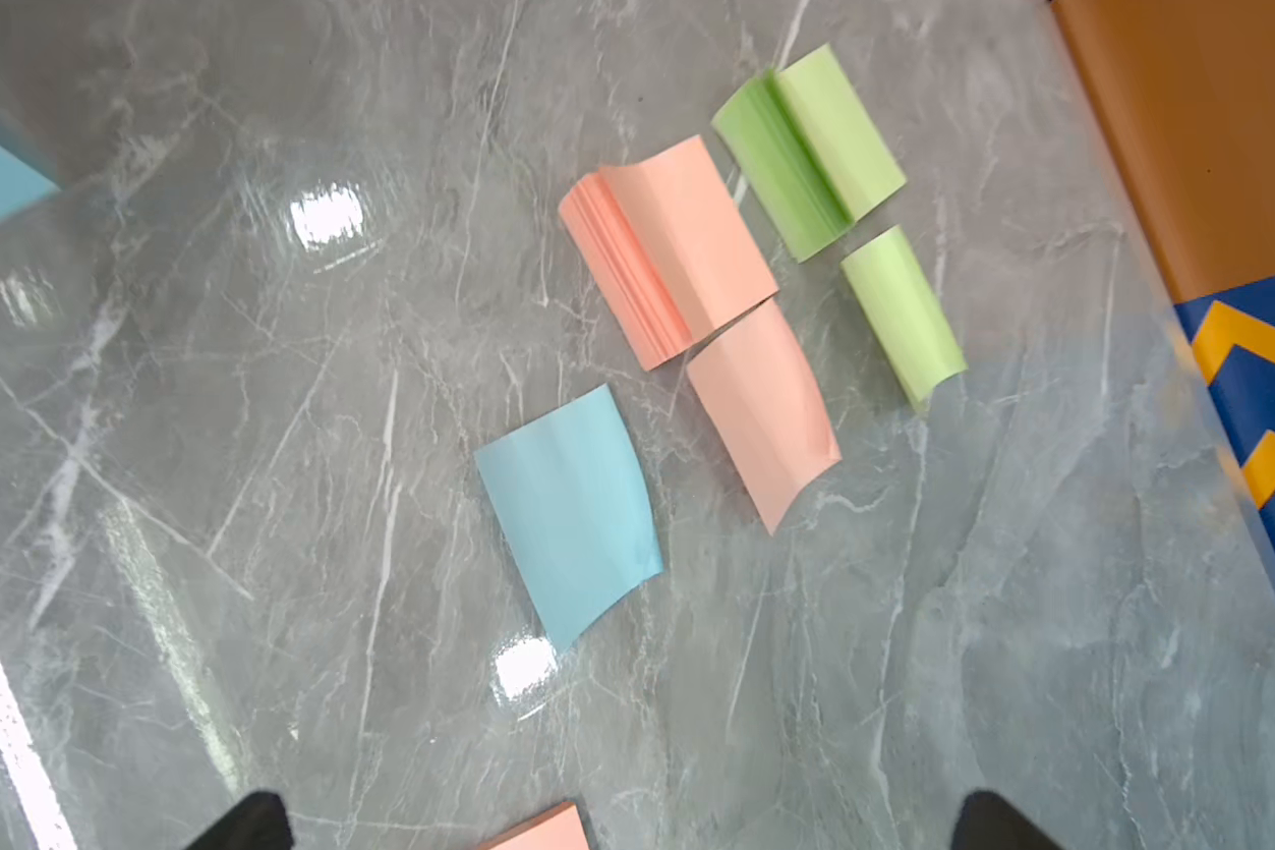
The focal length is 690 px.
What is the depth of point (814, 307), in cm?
33.2
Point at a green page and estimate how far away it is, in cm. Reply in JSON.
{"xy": [905, 317], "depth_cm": 33.6}
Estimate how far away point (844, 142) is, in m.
0.34
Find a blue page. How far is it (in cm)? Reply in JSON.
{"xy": [574, 510], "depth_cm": 27.0}
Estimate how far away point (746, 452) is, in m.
0.30
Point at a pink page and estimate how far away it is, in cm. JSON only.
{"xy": [767, 413], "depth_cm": 31.4}
